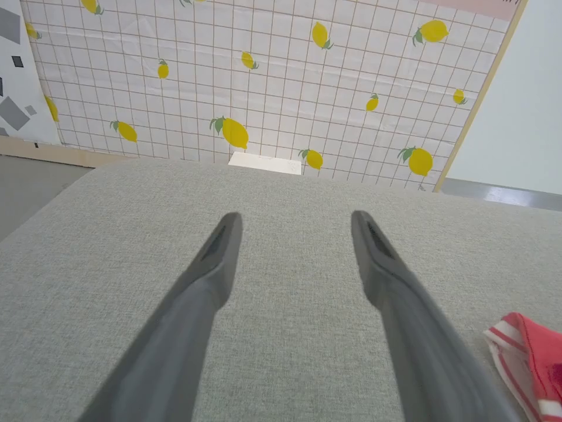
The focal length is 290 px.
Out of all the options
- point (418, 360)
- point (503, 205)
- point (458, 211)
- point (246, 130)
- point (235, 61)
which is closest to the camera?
point (418, 360)

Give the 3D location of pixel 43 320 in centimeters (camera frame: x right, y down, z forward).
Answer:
(-16.4, 7.6, 19.5)

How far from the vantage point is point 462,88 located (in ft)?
2.502

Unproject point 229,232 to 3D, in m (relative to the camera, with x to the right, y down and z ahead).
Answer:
(-0.018, 0.007, 0.099)

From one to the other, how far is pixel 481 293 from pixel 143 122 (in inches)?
37.29

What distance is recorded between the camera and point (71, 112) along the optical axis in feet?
2.885

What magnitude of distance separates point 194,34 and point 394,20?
515 millimetres

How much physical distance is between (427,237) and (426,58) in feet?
2.111

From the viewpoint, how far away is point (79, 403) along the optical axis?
0.516 ft

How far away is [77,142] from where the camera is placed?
945mm

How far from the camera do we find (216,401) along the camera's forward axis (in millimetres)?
166

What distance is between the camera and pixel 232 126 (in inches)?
34.34

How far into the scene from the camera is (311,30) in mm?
707

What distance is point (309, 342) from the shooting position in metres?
0.200

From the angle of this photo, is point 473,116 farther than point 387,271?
Yes

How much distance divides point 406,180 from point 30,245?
0.944 metres

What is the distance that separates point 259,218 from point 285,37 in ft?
2.025

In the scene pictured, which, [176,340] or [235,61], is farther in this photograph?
[235,61]

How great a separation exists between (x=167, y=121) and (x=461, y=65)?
33.71 inches

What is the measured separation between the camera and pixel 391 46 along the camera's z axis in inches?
28.21

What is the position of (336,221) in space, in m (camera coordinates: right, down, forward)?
(0.061, 0.011, 0.316)

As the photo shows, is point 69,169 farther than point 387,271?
Yes

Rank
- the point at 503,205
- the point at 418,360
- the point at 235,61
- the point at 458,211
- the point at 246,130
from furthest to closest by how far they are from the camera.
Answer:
1. the point at 246,130
2. the point at 235,61
3. the point at 503,205
4. the point at 458,211
5. the point at 418,360
